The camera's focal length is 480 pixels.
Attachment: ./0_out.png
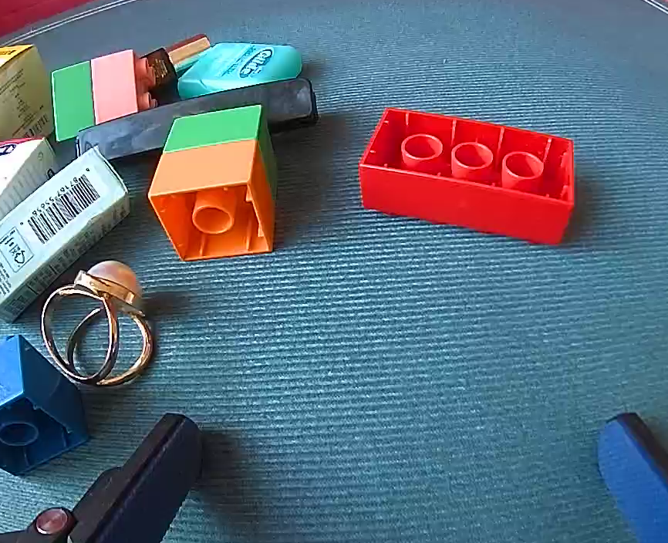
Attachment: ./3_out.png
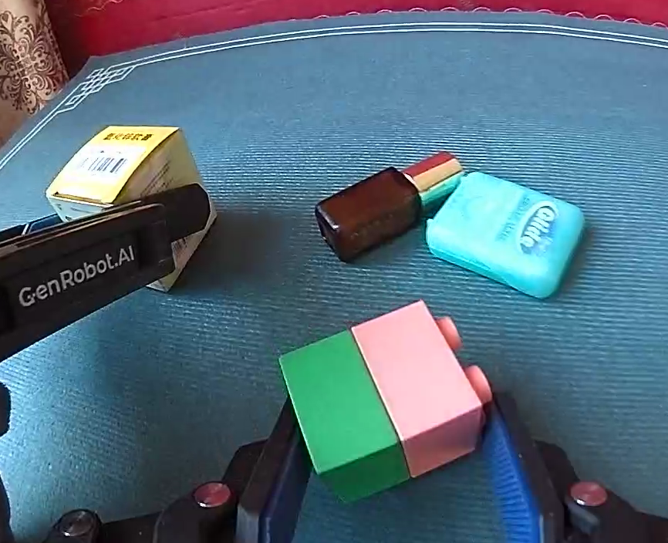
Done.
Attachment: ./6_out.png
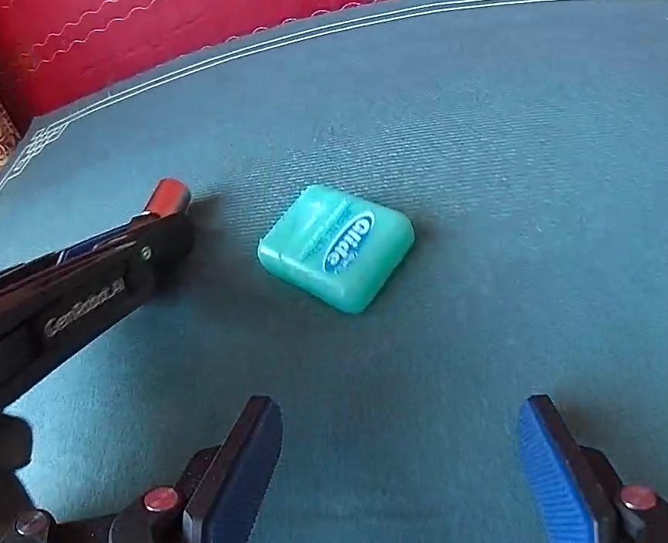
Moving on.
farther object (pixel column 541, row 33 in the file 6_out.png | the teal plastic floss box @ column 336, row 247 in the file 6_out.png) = pixel column 541, row 33 in the file 6_out.png
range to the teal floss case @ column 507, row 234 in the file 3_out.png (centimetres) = 15.0
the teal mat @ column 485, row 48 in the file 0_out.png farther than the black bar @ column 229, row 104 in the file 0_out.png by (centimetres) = 6.6
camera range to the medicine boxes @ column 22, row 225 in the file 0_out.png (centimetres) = 13.4
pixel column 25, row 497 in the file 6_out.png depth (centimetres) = 11.7
